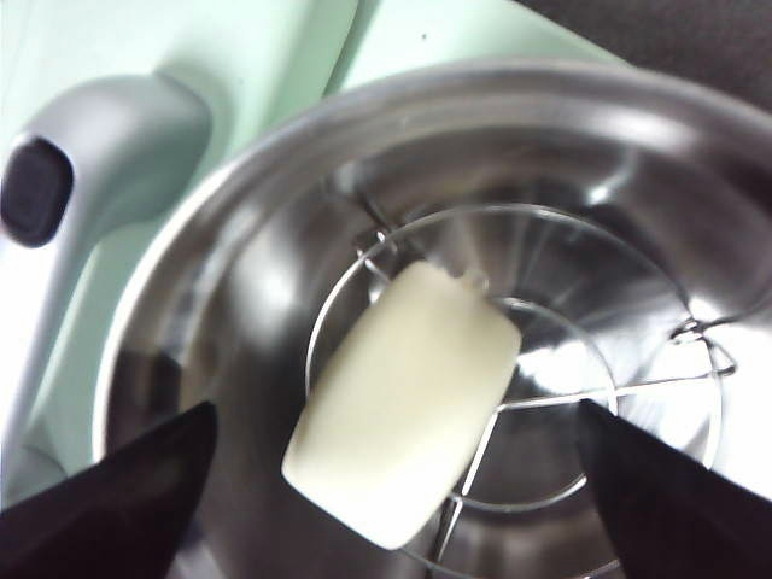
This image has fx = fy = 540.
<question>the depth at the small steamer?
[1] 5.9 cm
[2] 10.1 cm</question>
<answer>2</answer>
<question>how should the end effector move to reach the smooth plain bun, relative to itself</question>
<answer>Right 0.1 cm, up 1.0 cm, back 0.8 cm</answer>
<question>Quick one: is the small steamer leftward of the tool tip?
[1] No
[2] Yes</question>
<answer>1</answer>
